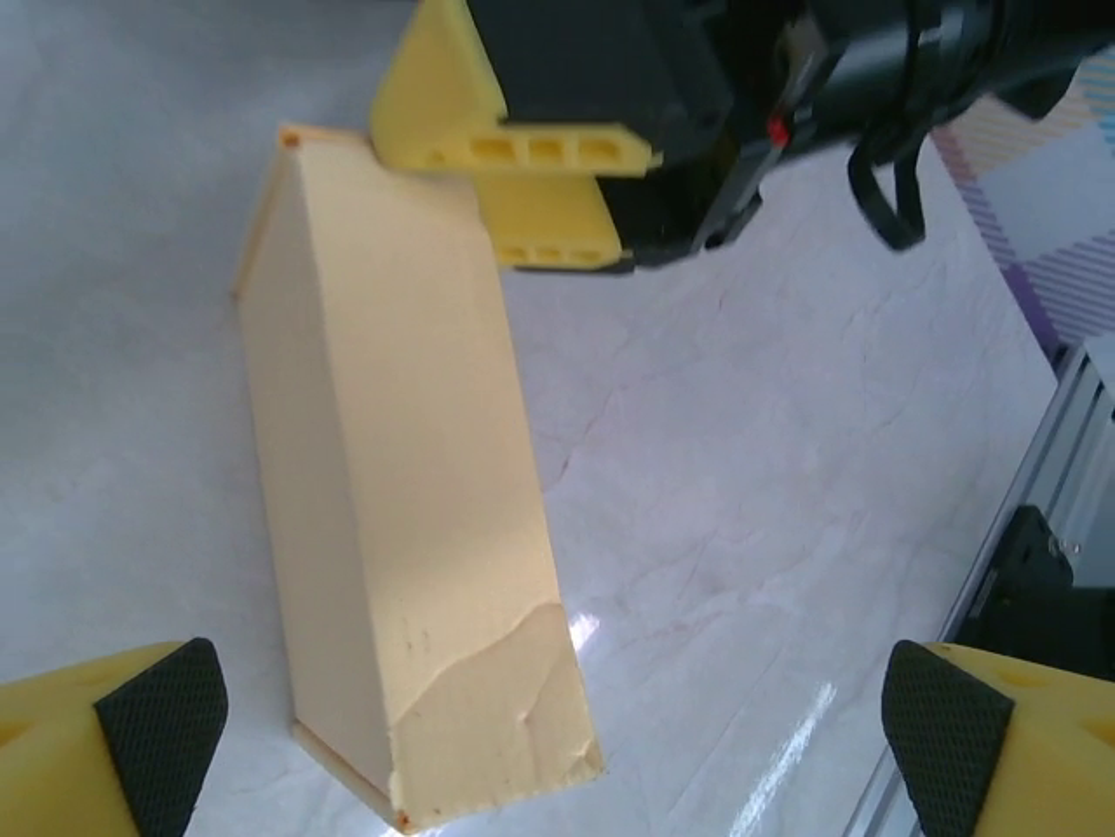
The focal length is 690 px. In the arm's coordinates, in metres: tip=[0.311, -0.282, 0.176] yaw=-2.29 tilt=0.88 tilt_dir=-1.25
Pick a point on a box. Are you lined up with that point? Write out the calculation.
Box: at (436, 675)
Where the gripper would land, going straight down: (412, 659)
Gap right in the image ≈ 0.004 m
Gap up in the image ≈ -0.003 m
Image right, in the arm's axes = (cos(yaw), sin(yaw)) = (cos(-2.29), sin(-2.29)) = (-0.659, -0.752)
Image up, in the arm's axes = (-sin(yaw), cos(yaw)) = (0.752, -0.659)
Move = gap right × image right + gap up × image up = 0.004 × (-0.659, -0.752) + (-0.003) × (0.752, -0.659) = (-0.005, -0.001) m
Goal = tip + move = (0.311, -0.282) + (-0.005, -0.001) = (0.306, -0.283) m
Distance to move = √((-0.005)² + (-0.001)²) = 0.005 m
Lined up (within 0.02 m)? 0.005 < 0.02, so yes
